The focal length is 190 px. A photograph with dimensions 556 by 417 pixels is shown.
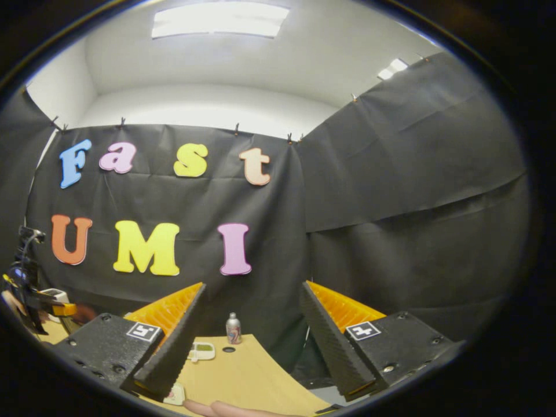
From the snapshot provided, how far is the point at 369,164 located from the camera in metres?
0.74

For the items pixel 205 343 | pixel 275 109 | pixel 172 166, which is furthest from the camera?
pixel 275 109

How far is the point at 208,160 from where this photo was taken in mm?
1001

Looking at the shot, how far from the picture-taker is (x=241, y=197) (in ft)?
3.39

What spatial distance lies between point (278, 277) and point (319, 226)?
40.1 cm

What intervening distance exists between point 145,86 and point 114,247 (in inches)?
79.12

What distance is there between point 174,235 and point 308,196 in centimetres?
80.9

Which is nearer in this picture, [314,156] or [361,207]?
[361,207]

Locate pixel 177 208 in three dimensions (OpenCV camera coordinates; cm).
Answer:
(-51.9, -0.3, 87.1)

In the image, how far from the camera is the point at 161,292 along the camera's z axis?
2.304 ft

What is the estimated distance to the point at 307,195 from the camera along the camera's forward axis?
45.29 inches

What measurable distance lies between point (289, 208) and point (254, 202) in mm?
221

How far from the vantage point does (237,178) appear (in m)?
1.03

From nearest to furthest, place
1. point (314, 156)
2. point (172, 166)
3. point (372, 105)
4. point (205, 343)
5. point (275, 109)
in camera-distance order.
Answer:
1. point (205, 343)
2. point (372, 105)
3. point (172, 166)
4. point (314, 156)
5. point (275, 109)

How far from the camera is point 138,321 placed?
0.222ft

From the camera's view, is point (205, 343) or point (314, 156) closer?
point (205, 343)

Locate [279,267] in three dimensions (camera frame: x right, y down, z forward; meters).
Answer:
(0.016, 0.384, 1.023)

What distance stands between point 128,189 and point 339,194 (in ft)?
3.62

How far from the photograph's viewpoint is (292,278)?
1.02 meters

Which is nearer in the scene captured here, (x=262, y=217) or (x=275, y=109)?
(x=262, y=217)

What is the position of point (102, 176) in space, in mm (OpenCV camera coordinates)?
(-953, -210, 671)

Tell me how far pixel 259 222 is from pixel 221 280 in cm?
40.9

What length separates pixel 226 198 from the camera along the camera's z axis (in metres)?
0.98
